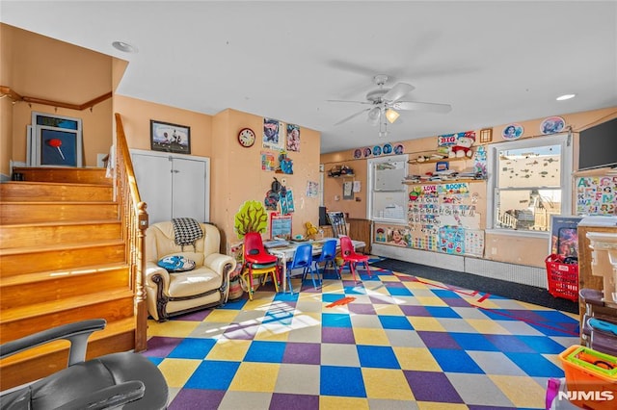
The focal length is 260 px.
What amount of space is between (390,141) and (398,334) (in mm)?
4302

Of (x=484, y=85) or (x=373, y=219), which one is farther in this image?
(x=373, y=219)

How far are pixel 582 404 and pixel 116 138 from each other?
4.81m

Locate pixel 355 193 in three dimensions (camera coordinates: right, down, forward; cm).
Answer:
(119, -28, 665)

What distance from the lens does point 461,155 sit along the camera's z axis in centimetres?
484

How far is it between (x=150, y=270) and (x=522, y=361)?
3.62m

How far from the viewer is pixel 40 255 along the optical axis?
2.25m

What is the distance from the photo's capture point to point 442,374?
207cm

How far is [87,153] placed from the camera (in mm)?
4371

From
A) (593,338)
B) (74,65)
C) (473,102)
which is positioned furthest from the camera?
(74,65)

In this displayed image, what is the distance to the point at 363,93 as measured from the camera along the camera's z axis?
10.6 ft

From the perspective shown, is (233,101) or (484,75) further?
(233,101)

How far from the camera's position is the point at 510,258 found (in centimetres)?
443

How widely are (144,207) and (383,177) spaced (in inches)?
198

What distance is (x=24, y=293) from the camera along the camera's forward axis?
2.06 metres

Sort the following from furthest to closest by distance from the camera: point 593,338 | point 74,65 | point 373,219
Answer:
point 373,219 > point 74,65 > point 593,338

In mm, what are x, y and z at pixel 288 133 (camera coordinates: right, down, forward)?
(-347, -1259, 4586)

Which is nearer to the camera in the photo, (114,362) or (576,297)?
(114,362)

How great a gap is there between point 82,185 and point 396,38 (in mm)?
3710

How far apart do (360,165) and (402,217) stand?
168 cm

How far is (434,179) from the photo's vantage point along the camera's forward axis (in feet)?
16.8

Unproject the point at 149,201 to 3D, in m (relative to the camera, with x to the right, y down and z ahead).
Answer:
(-2.18, -0.05, 3.60)

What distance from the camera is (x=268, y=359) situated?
7.37 ft
